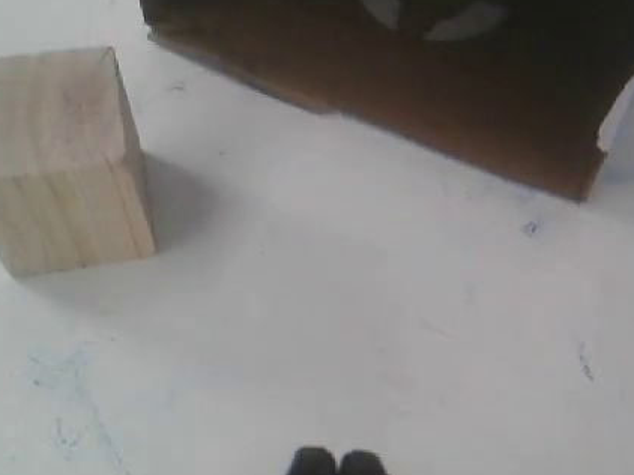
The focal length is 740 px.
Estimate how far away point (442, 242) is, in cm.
32.9
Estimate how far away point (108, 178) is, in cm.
27.2
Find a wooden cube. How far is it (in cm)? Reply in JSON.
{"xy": [51, 160], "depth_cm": 26.5}
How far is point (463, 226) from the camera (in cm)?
33.4
